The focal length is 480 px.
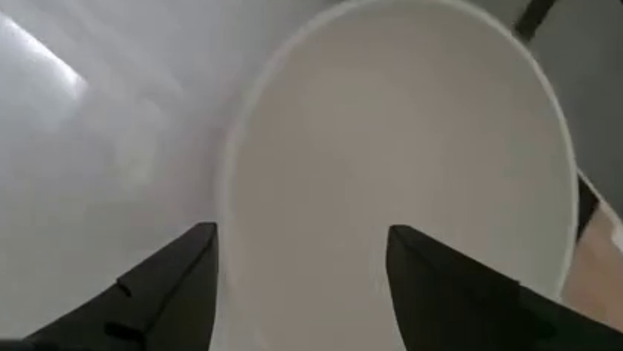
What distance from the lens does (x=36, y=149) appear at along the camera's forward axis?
7.55 inches

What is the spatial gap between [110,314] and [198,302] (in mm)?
22

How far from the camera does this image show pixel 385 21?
0.210 metres

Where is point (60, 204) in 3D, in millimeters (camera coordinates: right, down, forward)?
(-108, 13, 195)

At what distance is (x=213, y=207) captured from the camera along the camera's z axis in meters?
0.224

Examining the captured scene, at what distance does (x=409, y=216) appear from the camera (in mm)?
254

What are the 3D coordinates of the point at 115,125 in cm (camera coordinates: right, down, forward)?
(-8.8, -2.2, 20.7)

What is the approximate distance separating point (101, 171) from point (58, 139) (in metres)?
0.023

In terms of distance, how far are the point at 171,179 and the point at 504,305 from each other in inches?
6.81

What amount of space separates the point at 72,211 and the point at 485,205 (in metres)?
0.193

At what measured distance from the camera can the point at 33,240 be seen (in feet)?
0.622

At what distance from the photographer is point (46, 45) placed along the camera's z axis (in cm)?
19.6

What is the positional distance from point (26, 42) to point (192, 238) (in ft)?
0.514

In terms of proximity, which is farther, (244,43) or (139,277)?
(244,43)

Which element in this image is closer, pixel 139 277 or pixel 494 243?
pixel 139 277

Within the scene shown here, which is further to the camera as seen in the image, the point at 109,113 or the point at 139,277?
the point at 109,113

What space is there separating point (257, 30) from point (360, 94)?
6.1cm

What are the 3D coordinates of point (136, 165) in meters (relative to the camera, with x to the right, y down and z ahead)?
(-0.080, -0.004, 0.209)

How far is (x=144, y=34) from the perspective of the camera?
0.215 metres

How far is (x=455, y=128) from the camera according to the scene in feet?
0.811

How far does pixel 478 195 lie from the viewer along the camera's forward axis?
24.7 cm
